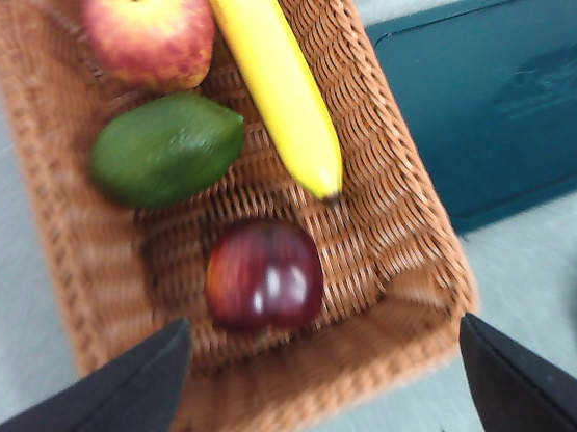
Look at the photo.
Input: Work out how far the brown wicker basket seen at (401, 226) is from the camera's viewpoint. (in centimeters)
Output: 27.2 centimeters
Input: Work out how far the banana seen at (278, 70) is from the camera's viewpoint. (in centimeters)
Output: 27.1 centimeters
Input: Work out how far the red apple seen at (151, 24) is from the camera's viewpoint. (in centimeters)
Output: 24.4 centimeters
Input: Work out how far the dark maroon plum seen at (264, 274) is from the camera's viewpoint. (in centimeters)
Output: 23.7 centimeters
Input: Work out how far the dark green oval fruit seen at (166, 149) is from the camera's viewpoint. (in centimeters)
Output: 24.5 centimeters
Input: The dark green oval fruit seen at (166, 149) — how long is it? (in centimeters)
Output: 8.6 centimeters
